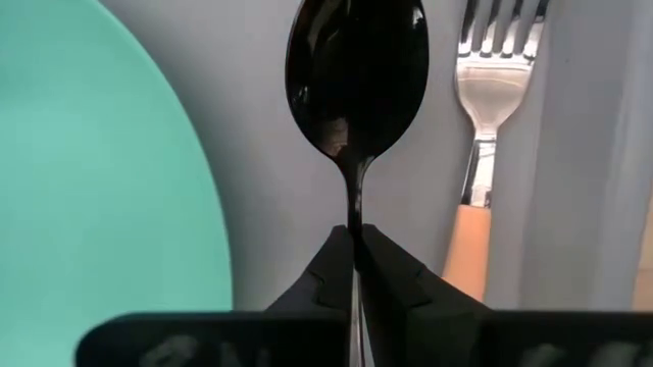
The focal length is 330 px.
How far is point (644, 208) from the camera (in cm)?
8.3
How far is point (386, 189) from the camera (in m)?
0.118
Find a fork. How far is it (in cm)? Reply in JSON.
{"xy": [495, 64], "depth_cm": 10.4}
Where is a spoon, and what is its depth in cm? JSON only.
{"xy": [357, 61], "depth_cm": 9.0}
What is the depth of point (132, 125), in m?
0.136
